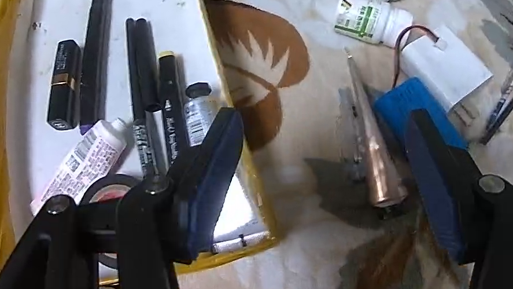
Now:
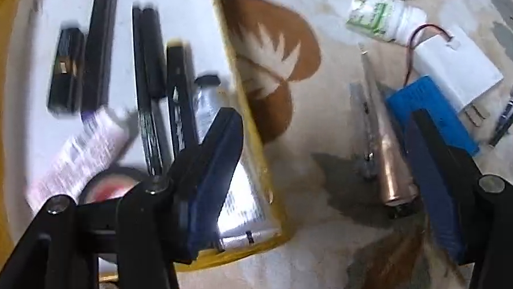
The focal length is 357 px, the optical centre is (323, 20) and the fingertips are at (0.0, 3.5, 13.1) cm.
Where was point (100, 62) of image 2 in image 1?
[96, 77]
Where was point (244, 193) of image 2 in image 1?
[238, 196]
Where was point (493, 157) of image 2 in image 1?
[484, 156]
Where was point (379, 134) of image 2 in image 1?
[366, 137]
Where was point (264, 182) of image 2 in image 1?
[253, 187]
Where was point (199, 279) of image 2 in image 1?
[194, 281]
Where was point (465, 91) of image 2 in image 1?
[453, 90]
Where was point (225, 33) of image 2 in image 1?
[214, 44]
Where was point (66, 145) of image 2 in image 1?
[66, 157]
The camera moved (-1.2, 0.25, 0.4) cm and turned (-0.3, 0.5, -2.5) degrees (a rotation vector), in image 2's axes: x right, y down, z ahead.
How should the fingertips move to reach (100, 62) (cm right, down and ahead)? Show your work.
Same point in image 1: (96, 77)
Lens distortion: too large to triangulate
Depth by eye ≈ 21.9 cm
Right of the camera ≈ -16.1 cm
Down from the camera ≈ 3.1 cm
Offset = (right, down, depth) − fingertips = (-16.1, 3.1, 21.9) − (0.0, 3.5, 13.1) = (-16.1, -0.4, 8.8) cm
Would closing now pinch that exact spot? no
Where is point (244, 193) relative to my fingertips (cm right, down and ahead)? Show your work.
Same point in image 1: (238, 196)
Lens distortion: too large to triangulate
Depth by eye ≈ 17.6 cm
Right of the camera ≈ -4.4 cm
Down from the camera ≈ 9.5 cm
Offset = (right, down, depth) − fingertips = (-4.4, 9.5, 17.6) − (0.0, 3.5, 13.1) = (-4.4, 6.0, 4.5) cm
Would closing now pinch that exact spot? no
